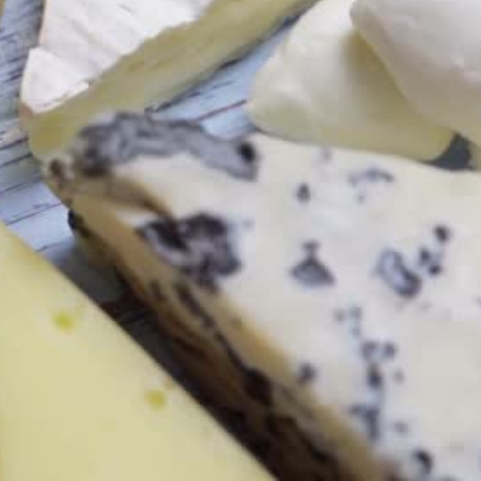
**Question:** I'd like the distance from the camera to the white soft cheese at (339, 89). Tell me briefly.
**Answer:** About 0.256 m from the camera.

